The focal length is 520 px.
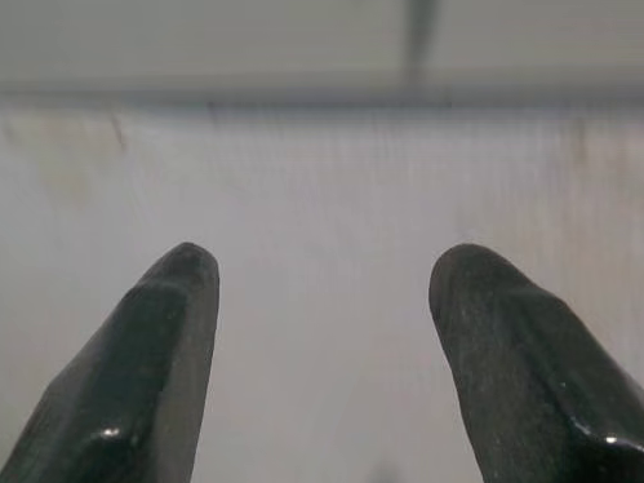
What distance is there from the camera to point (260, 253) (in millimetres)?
204

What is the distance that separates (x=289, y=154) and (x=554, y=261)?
87mm

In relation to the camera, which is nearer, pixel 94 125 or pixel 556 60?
pixel 556 60

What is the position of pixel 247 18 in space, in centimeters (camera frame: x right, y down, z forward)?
(-2.3, -6.7, 15.5)

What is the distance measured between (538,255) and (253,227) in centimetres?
9.9

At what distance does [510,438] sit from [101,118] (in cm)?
19.3

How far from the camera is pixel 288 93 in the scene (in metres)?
0.164

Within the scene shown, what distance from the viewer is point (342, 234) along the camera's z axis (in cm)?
18.1

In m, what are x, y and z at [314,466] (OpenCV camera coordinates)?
(-0.004, 0.107, 0.249)

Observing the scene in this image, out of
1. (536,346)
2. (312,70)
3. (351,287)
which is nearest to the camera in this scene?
(536,346)

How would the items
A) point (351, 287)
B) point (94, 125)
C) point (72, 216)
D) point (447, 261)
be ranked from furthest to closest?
1. point (72, 216)
2. point (94, 125)
3. point (351, 287)
4. point (447, 261)

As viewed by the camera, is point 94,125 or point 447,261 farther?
point 94,125

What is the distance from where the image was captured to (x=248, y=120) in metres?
0.177

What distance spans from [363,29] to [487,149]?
0.047 m

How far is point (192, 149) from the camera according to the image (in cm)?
19.4

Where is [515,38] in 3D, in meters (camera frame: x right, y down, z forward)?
(0.046, -0.049, 0.128)

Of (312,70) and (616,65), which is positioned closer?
(616,65)

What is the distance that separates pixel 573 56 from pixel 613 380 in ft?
0.294

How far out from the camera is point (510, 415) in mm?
70

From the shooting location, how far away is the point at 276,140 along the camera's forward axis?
0.175 m

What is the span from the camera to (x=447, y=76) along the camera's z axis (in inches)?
5.50

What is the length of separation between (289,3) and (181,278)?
0.330 ft

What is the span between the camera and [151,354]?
0.062 metres
